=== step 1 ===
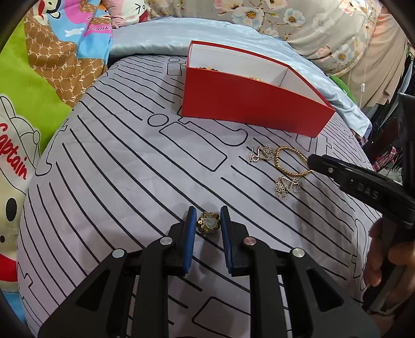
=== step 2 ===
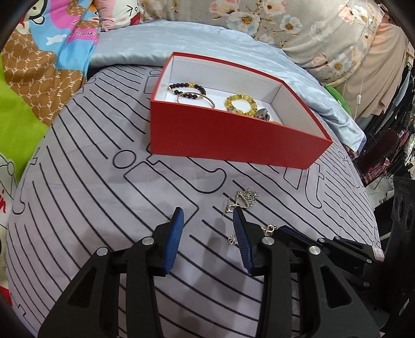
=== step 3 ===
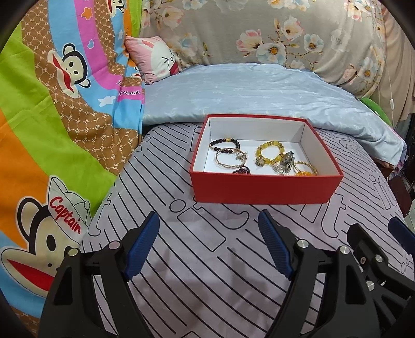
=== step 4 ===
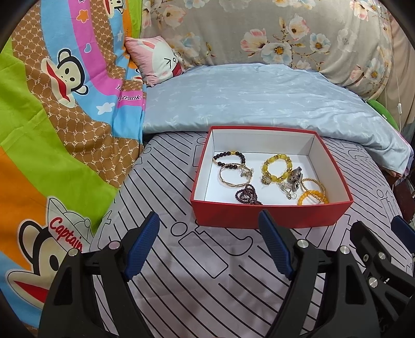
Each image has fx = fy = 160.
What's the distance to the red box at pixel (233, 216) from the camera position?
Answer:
196 millimeters
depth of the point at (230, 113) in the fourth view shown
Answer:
415 millimeters
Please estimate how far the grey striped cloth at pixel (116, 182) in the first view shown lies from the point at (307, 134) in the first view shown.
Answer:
278 millimeters
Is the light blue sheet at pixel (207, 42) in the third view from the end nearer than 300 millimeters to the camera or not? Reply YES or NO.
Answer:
NO
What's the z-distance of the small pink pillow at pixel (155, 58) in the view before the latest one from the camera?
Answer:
732 millimeters
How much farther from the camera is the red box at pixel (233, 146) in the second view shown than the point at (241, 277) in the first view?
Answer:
61 millimeters
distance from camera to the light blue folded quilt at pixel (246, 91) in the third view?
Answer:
538 millimeters
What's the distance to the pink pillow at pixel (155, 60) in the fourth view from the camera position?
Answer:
707 millimeters
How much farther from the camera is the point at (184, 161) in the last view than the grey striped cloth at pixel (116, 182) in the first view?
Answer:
214 millimeters
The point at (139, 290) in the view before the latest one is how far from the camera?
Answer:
148 millimeters
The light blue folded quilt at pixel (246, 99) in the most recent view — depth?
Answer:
488 millimeters
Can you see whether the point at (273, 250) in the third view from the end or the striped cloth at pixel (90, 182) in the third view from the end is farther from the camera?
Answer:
The striped cloth at pixel (90, 182) in the third view from the end
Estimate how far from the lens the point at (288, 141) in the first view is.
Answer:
207 millimeters
